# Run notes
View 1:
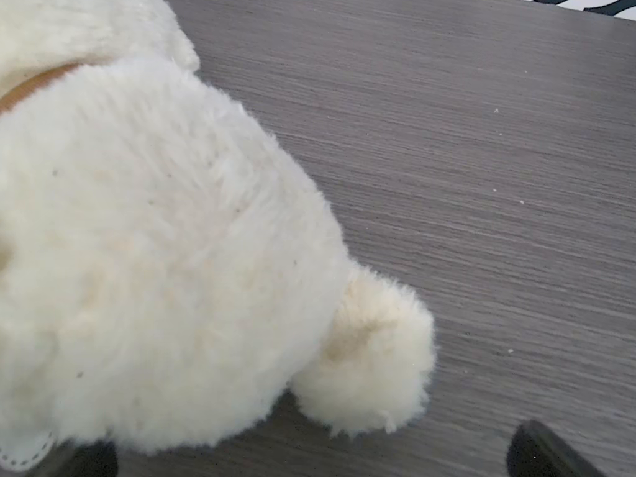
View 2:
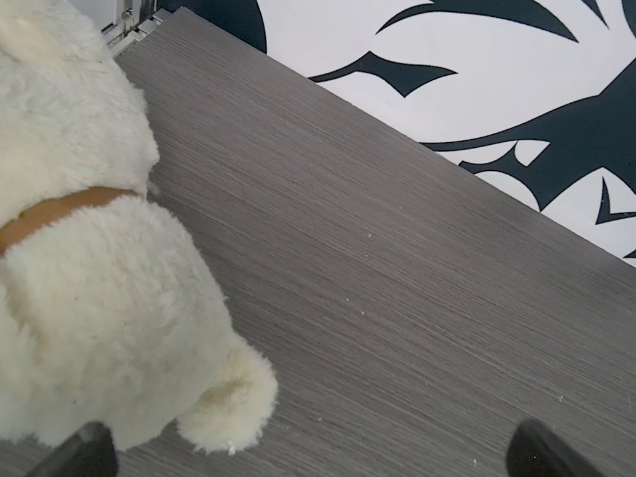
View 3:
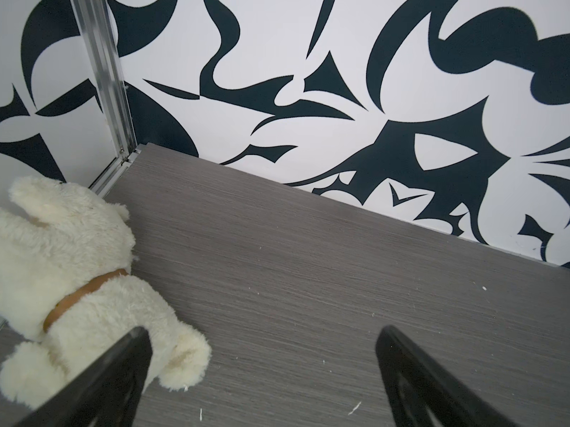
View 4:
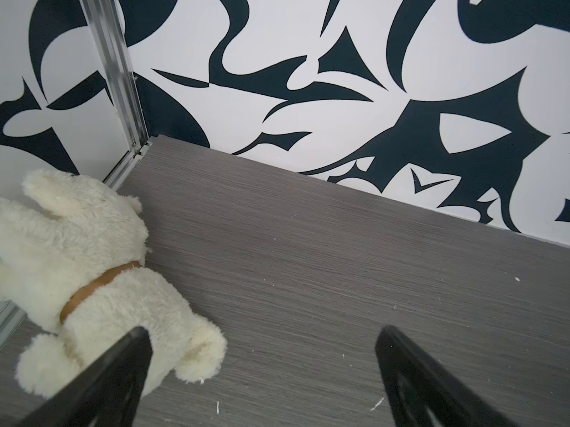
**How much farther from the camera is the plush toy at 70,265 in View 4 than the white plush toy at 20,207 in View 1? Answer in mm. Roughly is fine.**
135

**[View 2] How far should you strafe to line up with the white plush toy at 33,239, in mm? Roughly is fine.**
114 left

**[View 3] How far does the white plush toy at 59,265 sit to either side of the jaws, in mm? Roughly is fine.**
188 left

